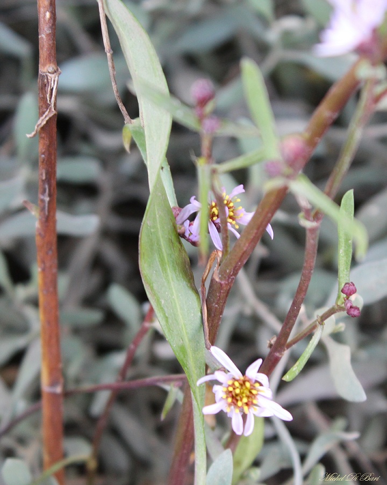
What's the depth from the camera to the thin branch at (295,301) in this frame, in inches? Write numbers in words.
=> six inches
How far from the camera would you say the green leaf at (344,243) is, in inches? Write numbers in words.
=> six inches
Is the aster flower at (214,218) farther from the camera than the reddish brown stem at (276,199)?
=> yes
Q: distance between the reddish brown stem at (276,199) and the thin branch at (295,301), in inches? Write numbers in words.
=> one inch
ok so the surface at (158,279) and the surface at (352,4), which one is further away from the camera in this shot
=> the surface at (158,279)
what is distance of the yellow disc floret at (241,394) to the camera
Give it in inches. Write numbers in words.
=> seven inches
